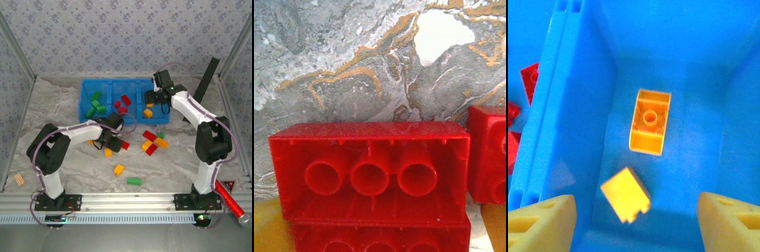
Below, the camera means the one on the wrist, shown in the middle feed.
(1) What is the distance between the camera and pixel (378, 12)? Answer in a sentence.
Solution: From where the picture was taken, pixel (378, 12) is about 75 mm away.
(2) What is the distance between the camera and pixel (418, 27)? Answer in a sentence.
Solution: From where the picture was taken, pixel (418, 27) is about 75 mm away.
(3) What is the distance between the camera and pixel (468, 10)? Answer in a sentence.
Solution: From where the picture was taken, pixel (468, 10) is about 72 mm away.
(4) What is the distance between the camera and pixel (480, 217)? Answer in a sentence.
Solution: From where the picture was taken, pixel (480, 217) is about 92 mm away.
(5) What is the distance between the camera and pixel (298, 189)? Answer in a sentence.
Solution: From where the picture was taken, pixel (298, 189) is about 79 mm away.
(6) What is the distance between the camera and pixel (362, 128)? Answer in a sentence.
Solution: From where the picture was taken, pixel (362, 128) is about 73 mm away.
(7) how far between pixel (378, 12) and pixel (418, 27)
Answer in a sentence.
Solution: The Euclidean distance from pixel (378, 12) to pixel (418, 27) measures 16 mm.
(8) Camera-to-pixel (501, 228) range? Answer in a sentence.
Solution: From the lens, pixel (501, 228) is about 75 mm away.
